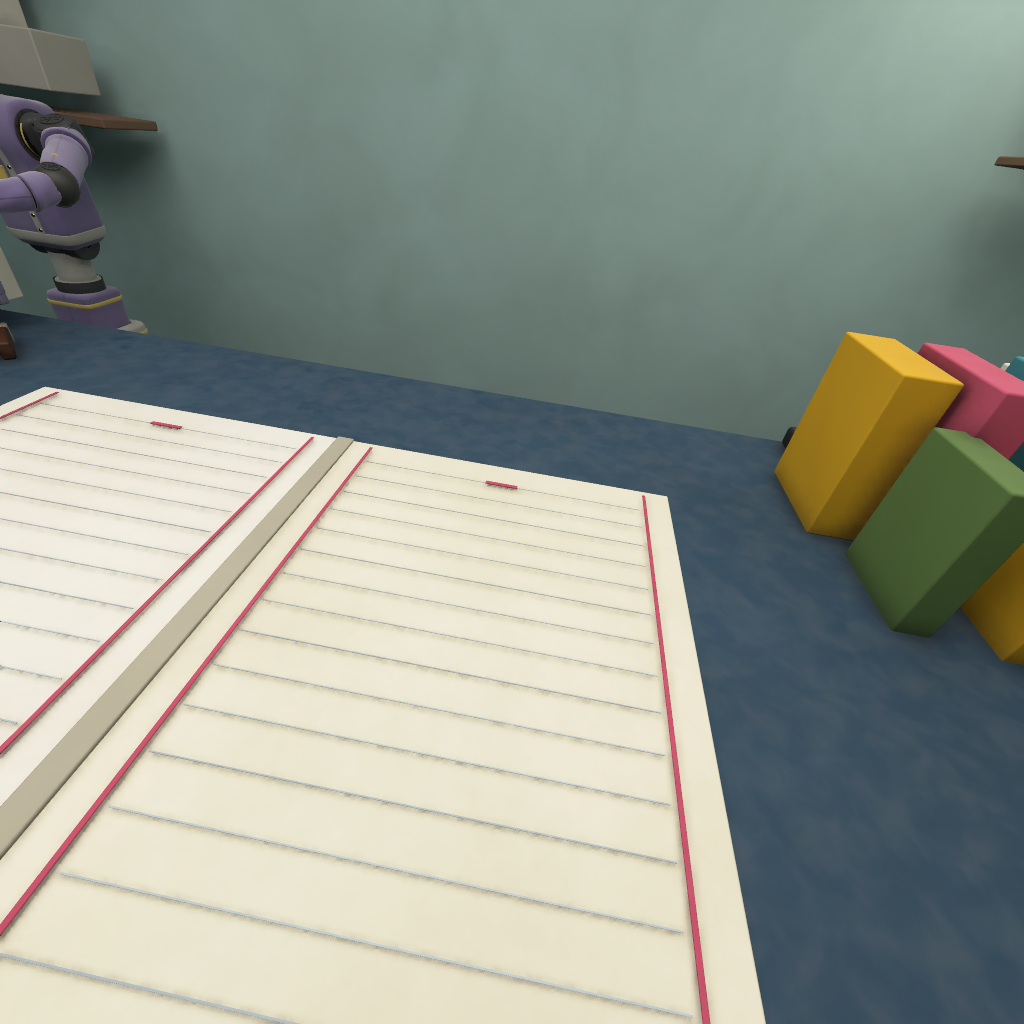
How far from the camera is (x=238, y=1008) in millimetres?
357

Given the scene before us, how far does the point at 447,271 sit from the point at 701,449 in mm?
1164

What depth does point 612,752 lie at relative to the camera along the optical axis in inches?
21.30

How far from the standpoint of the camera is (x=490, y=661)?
0.616 meters

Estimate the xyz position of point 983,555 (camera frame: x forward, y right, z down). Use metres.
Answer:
(0.644, 0.617, 0.057)

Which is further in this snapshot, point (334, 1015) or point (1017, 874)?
point (1017, 874)

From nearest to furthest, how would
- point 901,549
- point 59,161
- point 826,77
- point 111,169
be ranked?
1. point 901,549
2. point 59,161
3. point 826,77
4. point 111,169

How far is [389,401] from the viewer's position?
1.155 metres

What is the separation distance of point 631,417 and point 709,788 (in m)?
0.894

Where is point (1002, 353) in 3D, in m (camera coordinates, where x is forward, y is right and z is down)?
(1.663, 1.656, -0.535)

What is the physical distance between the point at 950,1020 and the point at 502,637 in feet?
1.666

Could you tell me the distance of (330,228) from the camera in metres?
1.739

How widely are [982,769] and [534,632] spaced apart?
1.796ft

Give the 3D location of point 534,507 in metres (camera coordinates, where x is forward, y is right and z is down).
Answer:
(0.877, 0.040, -0.008)

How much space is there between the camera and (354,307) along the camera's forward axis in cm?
189.1

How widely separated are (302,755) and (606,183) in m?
1.727

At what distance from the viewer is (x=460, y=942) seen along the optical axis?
1.314 ft

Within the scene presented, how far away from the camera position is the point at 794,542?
0.894 m

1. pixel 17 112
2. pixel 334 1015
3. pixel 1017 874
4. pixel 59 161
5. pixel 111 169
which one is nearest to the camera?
pixel 334 1015

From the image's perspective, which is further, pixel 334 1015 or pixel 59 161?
pixel 59 161

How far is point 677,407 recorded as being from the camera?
6.359 feet

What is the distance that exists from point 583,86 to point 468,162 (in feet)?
1.284
